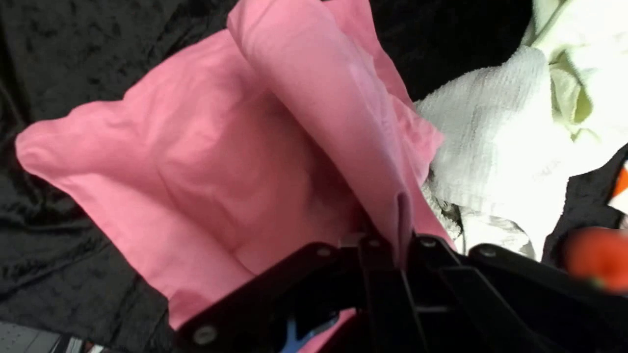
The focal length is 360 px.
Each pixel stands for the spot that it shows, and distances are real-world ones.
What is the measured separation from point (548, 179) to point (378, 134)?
0.906 ft

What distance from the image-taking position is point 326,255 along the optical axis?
11.8 centimetres

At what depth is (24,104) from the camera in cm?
31.6

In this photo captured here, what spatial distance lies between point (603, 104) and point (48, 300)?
0.567 metres

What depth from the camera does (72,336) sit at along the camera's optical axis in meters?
0.387

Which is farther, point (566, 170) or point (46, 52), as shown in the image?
point (566, 170)

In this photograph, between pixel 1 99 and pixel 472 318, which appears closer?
pixel 472 318

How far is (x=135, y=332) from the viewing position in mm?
396

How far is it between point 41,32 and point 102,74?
5.4 cm

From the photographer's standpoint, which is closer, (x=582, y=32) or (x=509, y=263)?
(x=509, y=263)

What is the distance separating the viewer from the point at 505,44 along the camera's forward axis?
1.279ft

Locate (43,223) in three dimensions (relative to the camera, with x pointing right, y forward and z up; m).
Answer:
(-0.261, 0.344, -0.043)

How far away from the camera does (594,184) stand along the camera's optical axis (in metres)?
0.467

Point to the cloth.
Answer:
(206,171)

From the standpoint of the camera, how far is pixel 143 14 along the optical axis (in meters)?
0.315

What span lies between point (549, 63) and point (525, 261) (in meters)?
0.338

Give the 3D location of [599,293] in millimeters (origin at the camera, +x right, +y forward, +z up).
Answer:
(79, 100, -32)

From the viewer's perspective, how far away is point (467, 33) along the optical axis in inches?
14.89
